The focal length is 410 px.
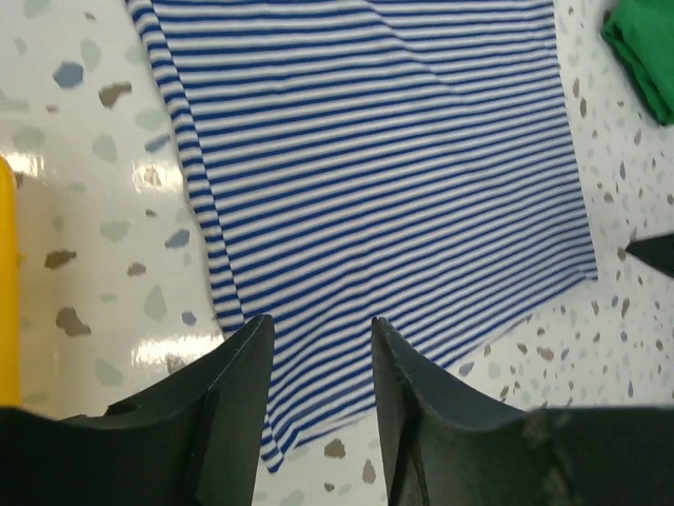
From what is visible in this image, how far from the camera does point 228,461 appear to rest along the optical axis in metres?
0.083

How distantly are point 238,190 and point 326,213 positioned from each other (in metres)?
0.065

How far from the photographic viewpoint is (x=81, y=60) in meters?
0.221

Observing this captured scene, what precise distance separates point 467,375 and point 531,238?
0.151 m

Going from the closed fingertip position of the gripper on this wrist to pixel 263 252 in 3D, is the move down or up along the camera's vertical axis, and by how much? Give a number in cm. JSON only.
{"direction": "up", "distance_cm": 2.7}

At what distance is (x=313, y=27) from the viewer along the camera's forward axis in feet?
0.937

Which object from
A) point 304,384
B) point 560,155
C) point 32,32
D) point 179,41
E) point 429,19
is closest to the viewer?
point 32,32

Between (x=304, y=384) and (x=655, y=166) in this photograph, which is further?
(x=655, y=166)

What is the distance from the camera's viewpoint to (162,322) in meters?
0.247

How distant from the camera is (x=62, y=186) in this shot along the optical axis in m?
0.219

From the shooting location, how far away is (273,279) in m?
0.280

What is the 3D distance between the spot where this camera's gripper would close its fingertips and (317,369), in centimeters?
16.2

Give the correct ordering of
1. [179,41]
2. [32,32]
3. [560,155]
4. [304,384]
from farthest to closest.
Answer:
[560,155] → [304,384] → [179,41] → [32,32]

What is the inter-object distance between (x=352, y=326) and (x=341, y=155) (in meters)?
0.127

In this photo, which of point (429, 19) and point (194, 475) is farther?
point (429, 19)

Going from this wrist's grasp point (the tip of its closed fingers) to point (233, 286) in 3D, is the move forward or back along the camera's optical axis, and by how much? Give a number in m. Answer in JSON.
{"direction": "forward", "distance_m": 0.117}

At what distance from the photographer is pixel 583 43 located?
0.438m

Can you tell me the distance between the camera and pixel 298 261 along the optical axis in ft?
0.944

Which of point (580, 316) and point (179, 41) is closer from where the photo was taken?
point (179, 41)

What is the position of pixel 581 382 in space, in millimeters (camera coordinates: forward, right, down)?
(463, 271, 143)

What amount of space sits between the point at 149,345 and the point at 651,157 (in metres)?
0.603

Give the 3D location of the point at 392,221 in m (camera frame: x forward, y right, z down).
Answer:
(0.325, 0.038, -0.027)

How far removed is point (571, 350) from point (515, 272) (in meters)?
0.132

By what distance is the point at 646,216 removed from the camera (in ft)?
1.696

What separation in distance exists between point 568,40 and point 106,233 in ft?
1.535

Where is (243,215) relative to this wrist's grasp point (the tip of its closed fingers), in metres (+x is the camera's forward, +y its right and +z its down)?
(0.119, -0.057, -0.051)

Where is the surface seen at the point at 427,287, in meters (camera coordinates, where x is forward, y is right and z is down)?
(0.345, 0.070, 0.026)
